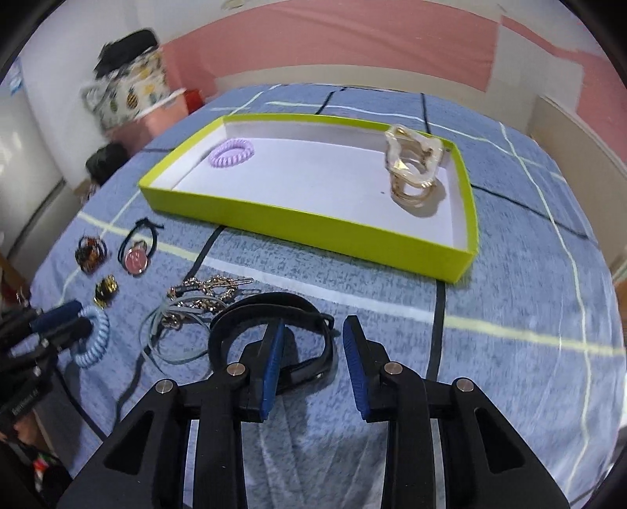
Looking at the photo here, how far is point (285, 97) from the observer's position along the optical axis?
0.36 m

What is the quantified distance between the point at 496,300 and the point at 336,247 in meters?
0.12

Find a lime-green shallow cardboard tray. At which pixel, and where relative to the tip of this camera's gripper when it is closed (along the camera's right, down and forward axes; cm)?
(314, 231), offset (0.0, -5.5, 1.5)

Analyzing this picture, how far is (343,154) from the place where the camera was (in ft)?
0.74

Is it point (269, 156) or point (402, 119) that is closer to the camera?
point (269, 156)

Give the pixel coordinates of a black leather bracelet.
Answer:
(274, 309)

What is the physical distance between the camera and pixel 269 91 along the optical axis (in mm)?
406

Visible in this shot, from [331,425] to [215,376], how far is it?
0.06 metres

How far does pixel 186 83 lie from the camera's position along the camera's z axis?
130.9 centimetres

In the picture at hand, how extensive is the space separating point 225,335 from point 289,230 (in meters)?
0.07

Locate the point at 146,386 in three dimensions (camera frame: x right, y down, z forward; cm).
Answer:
(-10.0, 7.5, 10.6)

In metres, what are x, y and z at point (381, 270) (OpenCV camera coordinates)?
(0.044, 0.005, 0.147)

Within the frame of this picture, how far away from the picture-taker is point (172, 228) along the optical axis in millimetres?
182

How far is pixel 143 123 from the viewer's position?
91.6 centimetres

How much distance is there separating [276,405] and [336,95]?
1.449 feet

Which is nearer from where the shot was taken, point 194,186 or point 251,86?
point 194,186

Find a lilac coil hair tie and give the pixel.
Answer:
(232, 153)

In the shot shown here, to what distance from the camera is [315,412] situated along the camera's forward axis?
10.2 centimetres

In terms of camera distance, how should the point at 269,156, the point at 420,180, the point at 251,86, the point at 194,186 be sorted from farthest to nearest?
the point at 251,86, the point at 269,156, the point at 194,186, the point at 420,180

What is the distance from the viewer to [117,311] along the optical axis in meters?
0.14
